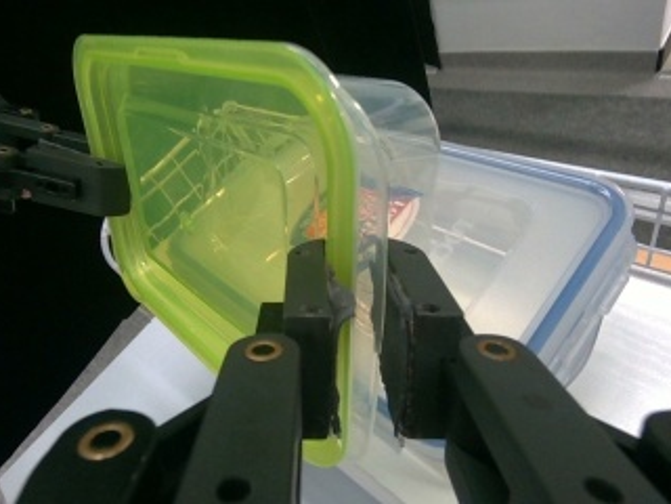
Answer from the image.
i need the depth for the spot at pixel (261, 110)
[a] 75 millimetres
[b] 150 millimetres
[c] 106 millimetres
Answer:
b
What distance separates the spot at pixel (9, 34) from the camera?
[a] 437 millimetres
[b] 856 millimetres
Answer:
b
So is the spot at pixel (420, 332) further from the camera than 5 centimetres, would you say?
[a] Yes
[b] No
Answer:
a
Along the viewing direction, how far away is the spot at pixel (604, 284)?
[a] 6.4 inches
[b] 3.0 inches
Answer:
a
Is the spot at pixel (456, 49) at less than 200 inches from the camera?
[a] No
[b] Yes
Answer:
b
